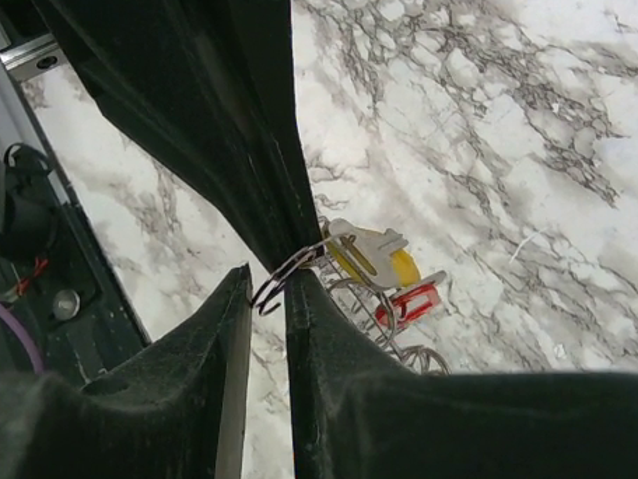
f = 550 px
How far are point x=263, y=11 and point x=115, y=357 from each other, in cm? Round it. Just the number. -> 46
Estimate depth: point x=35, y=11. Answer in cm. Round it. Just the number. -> 14
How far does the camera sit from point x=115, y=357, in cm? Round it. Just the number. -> 50
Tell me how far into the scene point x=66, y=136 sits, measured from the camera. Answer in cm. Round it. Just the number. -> 57
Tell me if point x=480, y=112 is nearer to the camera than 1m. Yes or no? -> Yes.
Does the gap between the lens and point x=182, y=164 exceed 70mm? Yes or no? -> Yes.
